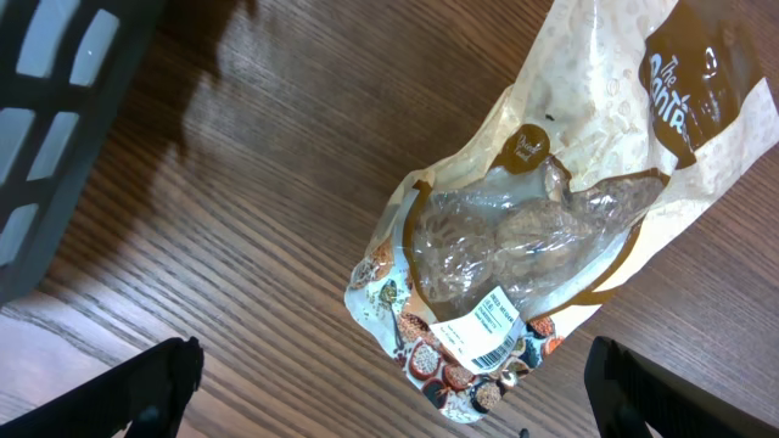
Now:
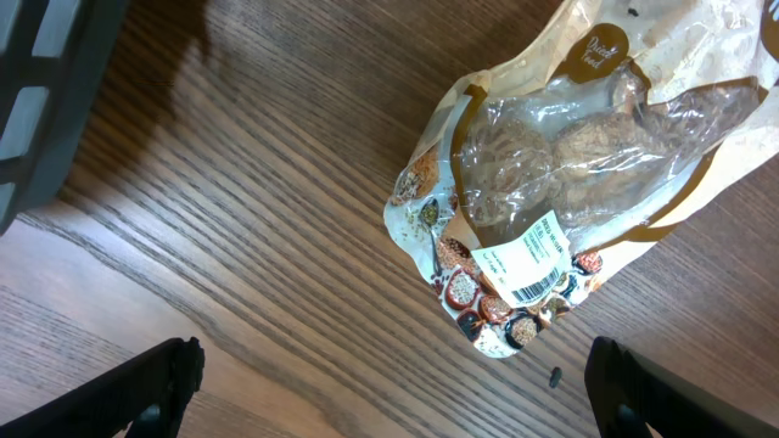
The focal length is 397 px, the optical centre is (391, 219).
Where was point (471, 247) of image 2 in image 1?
[429, 322]
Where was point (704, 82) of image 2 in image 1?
[613, 174]
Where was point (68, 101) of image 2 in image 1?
[55, 207]
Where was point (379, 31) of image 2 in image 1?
[338, 131]
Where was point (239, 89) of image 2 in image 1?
[213, 185]
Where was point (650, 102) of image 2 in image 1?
[572, 190]
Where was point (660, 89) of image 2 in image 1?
[578, 180]
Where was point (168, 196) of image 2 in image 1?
[145, 283]
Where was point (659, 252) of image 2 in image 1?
[605, 313]
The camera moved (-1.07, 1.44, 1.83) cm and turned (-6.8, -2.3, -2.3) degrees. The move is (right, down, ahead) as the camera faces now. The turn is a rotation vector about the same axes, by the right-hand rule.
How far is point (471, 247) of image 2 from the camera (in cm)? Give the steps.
Same point in image 1: (429, 322)
Lens distortion: small
With the camera's turn undone = (429, 322) rotated by (6.8, 2.3, 2.3) degrees = (441, 275)
Disparity in x = 441 − 471 = -30 px
Pixels from centre = 441 − 391 = 50 px
Depth = (focal length × move right − pixels from centre × move ahead) / disparity = (397 × (-1.07) − 50 × 1.83) / (-30) = (-424.79 − 91.5) / (-30) = -516.29 / (-30) = 17.2 cm
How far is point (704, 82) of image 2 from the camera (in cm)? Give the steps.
Same point in image 1: (613, 174)
Lens distortion: small
With the camera's turn undone = (613, 174) rotated by (6.8, 2.3, 2.3) degrees = (642, 133)
Disparity in x = 642 − 704 = -62 px
Pixels from centre = 642 − 391 = 251 px
Depth = (focal length × move right − pixels from centre × move ahead) / disparity = (397 × (-1.07) − 251 × 1.83) / (-62) = (-424.79 − 459.33) / (-62) = -884.12 / (-62) = 14.3 cm
